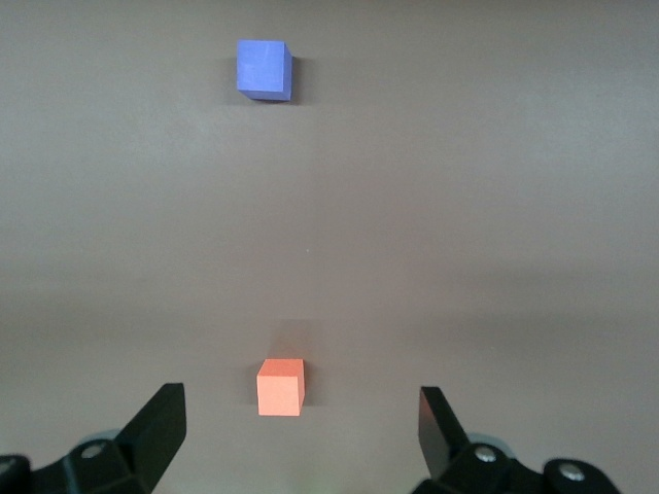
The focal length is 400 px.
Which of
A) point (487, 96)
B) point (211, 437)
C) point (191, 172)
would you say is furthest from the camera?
point (211, 437)

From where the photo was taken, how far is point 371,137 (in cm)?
56.2

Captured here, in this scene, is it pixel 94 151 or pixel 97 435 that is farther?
pixel 97 435

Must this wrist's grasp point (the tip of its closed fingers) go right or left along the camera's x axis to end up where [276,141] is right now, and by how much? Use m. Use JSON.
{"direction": "left", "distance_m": 0.069}

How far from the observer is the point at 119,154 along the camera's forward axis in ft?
1.916

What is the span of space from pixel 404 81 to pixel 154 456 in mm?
537

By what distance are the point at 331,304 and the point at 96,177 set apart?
0.401 m

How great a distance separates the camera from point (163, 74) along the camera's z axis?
56.0 centimetres

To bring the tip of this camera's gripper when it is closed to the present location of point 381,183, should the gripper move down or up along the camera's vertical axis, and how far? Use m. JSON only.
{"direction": "up", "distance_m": 0.153}

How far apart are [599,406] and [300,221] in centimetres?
55.2

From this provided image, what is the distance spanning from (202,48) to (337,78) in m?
0.193

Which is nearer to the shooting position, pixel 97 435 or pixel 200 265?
pixel 200 265

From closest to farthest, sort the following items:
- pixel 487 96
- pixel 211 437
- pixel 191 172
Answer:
1. pixel 487 96
2. pixel 191 172
3. pixel 211 437

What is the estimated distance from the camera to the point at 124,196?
59.6 cm

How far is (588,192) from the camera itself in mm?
562

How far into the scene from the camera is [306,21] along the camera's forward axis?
21.17 inches

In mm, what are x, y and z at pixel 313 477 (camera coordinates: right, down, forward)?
(-32, 389, 673)

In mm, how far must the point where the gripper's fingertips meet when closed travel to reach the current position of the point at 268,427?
558

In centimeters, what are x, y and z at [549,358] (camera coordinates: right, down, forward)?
(33.6, 17.0, 61.2)

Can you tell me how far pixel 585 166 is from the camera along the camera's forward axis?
555mm

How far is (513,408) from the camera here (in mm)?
630

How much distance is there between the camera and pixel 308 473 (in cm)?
67.2

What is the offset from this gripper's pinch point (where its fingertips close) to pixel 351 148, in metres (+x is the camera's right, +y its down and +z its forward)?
(0.039, -0.202, 0.403)

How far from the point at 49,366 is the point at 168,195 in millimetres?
363

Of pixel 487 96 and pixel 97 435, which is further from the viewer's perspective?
pixel 97 435

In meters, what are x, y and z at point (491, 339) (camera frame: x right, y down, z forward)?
(0.245, 0.139, 0.611)

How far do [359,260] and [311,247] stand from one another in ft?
0.246
